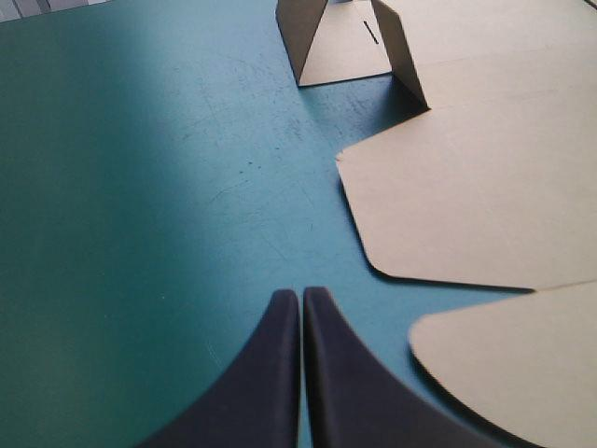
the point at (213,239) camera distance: 13.8 inches
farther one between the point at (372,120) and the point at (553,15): the point at (553,15)
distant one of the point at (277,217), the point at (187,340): the point at (277,217)
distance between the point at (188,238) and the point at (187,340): 3.3 inches
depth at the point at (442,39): 21.2 inches
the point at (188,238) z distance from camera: 13.9 inches
